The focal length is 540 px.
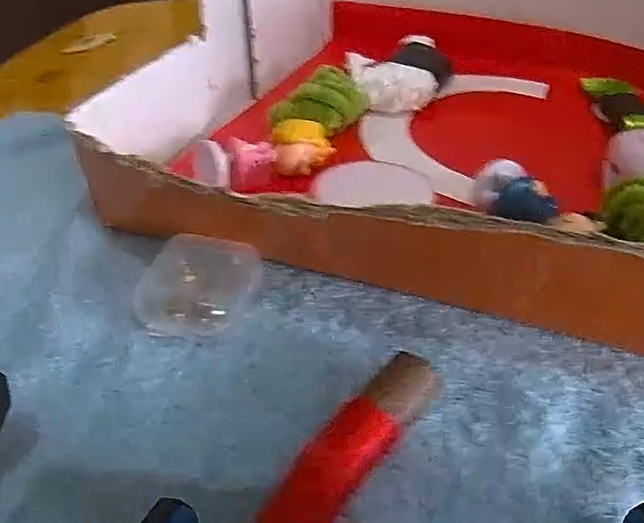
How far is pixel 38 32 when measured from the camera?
105.2 centimetres

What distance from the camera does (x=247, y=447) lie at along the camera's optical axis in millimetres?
100

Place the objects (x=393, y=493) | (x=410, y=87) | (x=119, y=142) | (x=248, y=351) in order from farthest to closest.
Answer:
(x=410, y=87)
(x=119, y=142)
(x=248, y=351)
(x=393, y=493)

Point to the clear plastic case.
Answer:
[197,287]

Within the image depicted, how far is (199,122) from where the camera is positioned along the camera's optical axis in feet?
0.67

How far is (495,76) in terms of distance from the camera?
24.2 cm

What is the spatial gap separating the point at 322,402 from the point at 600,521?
6.0cm

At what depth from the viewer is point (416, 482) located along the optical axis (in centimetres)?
9.3

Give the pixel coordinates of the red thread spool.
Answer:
(329, 490)

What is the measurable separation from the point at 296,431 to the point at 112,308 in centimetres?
6.0

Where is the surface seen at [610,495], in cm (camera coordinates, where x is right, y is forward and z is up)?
(5.5, 8.7, -4.4)

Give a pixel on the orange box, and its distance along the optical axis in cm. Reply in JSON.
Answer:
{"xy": [500, 283], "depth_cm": 11.2}

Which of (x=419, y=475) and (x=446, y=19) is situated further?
(x=446, y=19)

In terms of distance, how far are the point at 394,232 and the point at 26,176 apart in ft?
0.49

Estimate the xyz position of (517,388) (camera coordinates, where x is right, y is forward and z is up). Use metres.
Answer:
(0.041, 0.107, -0.026)

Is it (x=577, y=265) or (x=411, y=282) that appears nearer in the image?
(x=577, y=265)

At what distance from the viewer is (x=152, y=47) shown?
0.30 meters

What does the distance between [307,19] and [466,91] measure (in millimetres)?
88

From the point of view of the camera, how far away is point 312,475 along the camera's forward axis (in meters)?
0.08

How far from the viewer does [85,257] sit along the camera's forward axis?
0.480ft
